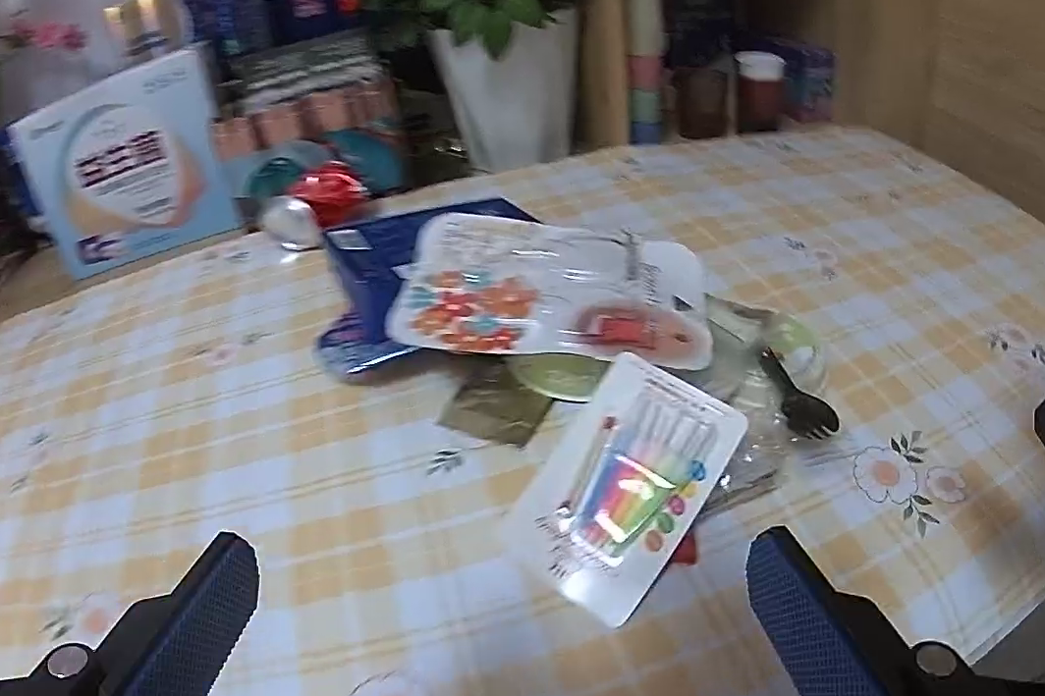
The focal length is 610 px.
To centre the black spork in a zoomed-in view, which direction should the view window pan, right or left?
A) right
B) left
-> A
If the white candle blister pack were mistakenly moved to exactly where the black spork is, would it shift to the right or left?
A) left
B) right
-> B
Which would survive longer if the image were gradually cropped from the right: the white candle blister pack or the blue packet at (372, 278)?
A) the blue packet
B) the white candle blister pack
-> A
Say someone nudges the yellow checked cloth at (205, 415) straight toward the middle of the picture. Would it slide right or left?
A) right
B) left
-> A
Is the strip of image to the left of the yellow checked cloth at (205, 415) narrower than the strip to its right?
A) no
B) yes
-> B
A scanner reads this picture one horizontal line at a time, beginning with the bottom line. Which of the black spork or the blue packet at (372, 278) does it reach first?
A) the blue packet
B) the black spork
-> B
